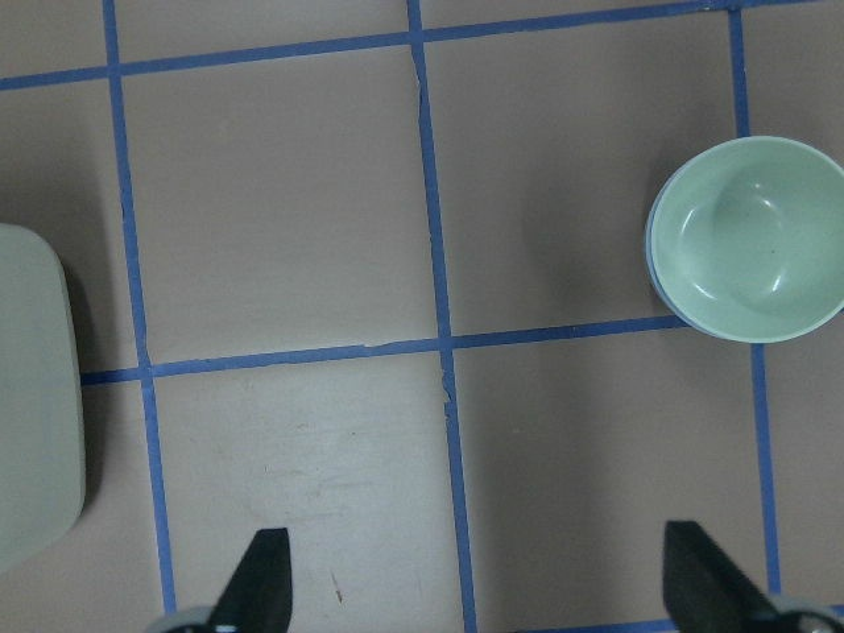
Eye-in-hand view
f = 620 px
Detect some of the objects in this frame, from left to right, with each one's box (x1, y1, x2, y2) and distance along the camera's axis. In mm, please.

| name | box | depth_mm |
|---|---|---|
| pale green plastic container | [0, 224, 84, 574] | 429 |
| light green bowl | [645, 136, 844, 343] | 466 |

